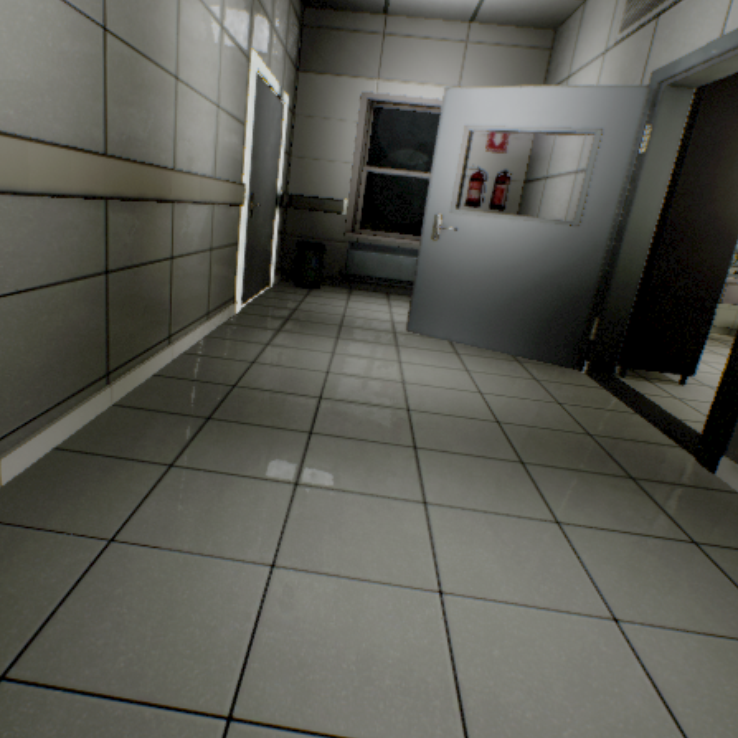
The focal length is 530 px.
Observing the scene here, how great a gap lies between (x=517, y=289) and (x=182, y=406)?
9.59 ft

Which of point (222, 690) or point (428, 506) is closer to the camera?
point (222, 690)

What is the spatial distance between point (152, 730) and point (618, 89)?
14.6 ft

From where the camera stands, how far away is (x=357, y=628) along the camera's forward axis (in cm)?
139

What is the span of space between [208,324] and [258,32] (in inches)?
101

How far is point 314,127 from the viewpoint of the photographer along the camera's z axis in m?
6.73

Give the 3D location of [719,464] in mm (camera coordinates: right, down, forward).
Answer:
(1682, 465, 2747)

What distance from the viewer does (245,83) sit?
13.8ft

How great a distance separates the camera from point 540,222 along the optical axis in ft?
13.9

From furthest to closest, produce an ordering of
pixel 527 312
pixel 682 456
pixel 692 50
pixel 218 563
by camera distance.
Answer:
pixel 527 312 → pixel 692 50 → pixel 682 456 → pixel 218 563

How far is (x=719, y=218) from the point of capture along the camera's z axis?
13.3 ft

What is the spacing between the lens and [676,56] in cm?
370

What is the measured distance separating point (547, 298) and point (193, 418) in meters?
3.01

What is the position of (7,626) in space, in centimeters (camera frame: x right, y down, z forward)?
(-87, 62, 119)

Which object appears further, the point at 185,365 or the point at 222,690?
the point at 185,365

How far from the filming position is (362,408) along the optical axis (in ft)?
9.62

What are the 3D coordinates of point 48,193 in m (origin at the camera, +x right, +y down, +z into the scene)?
(-1.10, -0.60, 1.71)

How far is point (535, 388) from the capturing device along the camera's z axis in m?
3.79

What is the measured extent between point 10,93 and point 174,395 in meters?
1.54

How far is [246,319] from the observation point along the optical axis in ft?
15.3

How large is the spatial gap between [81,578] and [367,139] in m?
6.64

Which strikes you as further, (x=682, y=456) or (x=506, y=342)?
(x=506, y=342)

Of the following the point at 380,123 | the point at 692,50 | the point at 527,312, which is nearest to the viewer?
the point at 692,50
